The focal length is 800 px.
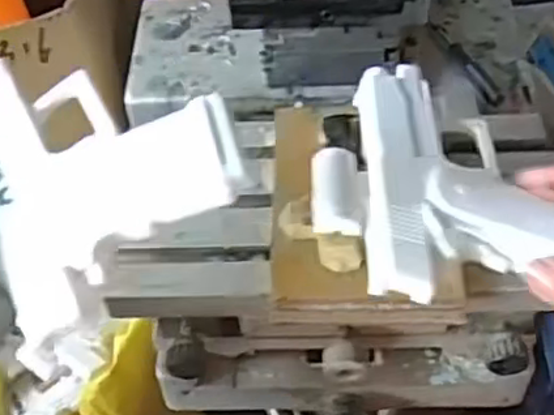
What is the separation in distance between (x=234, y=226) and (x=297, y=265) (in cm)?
4.7

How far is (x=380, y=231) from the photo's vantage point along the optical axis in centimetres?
34.6

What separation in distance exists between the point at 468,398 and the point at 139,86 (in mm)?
325

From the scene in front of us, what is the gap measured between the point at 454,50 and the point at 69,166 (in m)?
0.351

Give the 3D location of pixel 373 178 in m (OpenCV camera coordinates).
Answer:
(0.044, -0.014, 0.369)

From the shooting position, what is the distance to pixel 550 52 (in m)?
0.828

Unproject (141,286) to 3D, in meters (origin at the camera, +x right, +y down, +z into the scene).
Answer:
(-0.067, 0.039, 0.398)

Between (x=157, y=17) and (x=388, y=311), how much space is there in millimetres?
364

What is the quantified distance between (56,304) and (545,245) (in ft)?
0.668

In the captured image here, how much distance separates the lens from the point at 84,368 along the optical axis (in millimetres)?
771

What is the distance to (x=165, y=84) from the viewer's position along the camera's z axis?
0.589 metres

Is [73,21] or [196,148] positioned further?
[73,21]

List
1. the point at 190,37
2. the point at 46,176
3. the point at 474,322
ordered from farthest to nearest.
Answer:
the point at 190,37 → the point at 474,322 → the point at 46,176

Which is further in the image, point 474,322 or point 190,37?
point 190,37

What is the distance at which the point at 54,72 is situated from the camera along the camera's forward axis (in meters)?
0.711

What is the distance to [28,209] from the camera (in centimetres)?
32.0

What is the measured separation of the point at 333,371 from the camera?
395 mm

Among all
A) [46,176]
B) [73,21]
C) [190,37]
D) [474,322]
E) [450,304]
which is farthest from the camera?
[73,21]

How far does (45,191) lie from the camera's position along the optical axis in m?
0.321

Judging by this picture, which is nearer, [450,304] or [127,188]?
[127,188]

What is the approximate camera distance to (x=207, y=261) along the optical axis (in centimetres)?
40.9

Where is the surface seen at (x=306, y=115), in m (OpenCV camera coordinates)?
(0.016, -0.051, 0.448)

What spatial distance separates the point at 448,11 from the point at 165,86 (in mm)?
228
